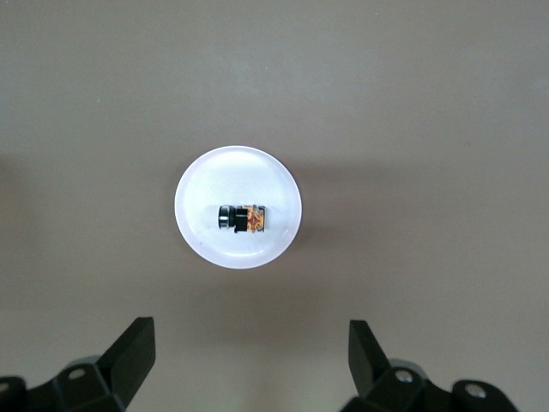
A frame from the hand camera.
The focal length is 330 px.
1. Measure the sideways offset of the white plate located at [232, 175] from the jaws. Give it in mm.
51 left
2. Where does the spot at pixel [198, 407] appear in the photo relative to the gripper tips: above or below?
below
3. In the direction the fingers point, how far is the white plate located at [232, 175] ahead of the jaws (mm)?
334
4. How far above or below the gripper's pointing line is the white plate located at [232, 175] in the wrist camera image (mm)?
68 up
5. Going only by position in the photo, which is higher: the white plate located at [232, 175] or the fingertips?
the white plate located at [232, 175]
